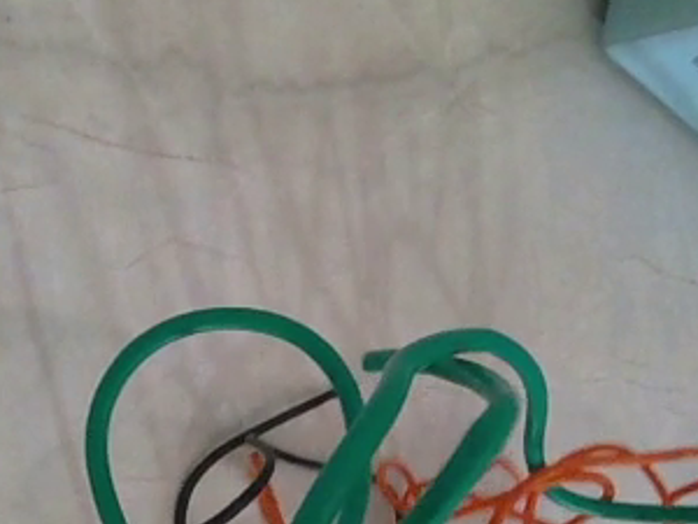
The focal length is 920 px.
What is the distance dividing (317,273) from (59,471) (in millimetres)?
63

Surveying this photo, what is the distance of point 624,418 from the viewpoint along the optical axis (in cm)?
24.2

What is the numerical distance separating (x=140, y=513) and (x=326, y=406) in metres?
0.044

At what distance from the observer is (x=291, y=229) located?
174 mm

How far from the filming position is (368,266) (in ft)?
0.612

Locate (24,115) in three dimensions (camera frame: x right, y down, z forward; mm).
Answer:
(-51, -23, 141)

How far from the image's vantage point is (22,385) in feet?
0.454

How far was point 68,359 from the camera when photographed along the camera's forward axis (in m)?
0.144

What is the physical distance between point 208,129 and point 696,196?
160 millimetres

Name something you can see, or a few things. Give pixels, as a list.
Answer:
- green wire (338, 487)

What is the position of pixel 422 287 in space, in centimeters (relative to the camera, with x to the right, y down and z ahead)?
(1.5, 0.6, 19.6)

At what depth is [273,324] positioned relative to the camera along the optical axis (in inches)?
6.15

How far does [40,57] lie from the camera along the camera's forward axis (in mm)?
143

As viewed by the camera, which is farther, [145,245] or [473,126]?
[473,126]

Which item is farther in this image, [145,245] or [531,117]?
[531,117]

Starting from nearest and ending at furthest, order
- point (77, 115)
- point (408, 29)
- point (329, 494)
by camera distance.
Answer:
point (329, 494)
point (77, 115)
point (408, 29)

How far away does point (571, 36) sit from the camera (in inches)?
9.13

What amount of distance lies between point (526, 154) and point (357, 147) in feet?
0.171
